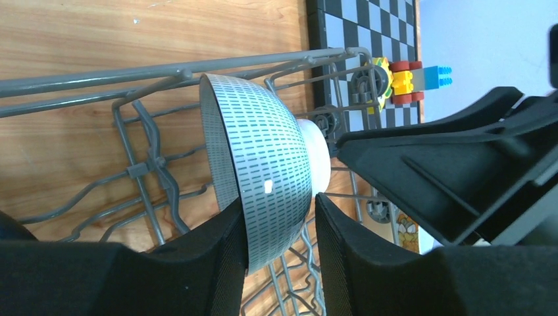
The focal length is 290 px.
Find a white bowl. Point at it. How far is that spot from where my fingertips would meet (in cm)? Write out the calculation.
Where the fingertips would meet: pixel (282, 196), depth ~ 14.9 cm
White bowl: pixel (254, 137), depth ~ 11.6 cm
Forward = object depth - fingertip depth = 11.6 - 14.9 = -3.3 cm
Right of the fingertips ~ -1.1 cm
Down from the fingertips ~ -2.8 cm
Distance = sqrt(forward**2 + right**2 + down**2) = sqrt((-3.3)**2 + (-1.1)**2 + (-2.8)**2) = 4.5 cm
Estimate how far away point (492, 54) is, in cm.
56.6
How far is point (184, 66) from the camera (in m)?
0.11
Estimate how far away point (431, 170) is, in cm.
15.5
